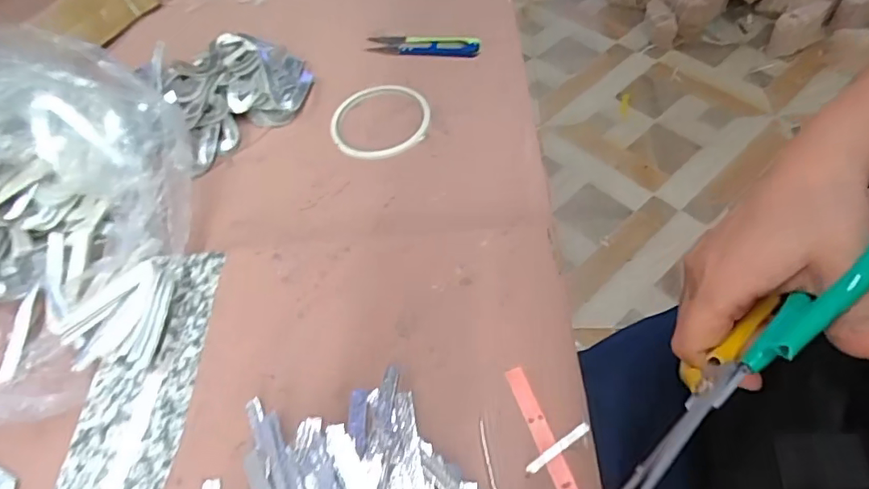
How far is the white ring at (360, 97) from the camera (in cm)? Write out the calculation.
Opposite edges: (330, 123), (430, 123)
Physical size: about 9.1 cm
Size in the image = 430 - 330 = 100 px
Focal length: about 520 px
Distance from the camera = focal length * physical size / size in the image = 520 * 9.1 / 100 = 47.3 cm
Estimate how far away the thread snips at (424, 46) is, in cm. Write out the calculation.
Opposite edges: (368, 48), (480, 50)
Physical size: about 11.3 cm
Size in the image = sqrt((480 - 368)^2 + (50 - 48)^2) = 112 px
Distance from the camera = focal length * physical size / size in the image = 520 * 11.3 / 112 = 52.5 cm
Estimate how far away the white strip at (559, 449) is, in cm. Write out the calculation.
Opposite edges: (526, 472), (588, 424)
Physical size: about 4.2 cm
Size in the image = sqrt((588 - 526)^2 + (472 - 424)^2) = 78 px
Distance from the camera = focal length * physical size / size in the image = 520 * 4.2 / 78 = 28.0 cm
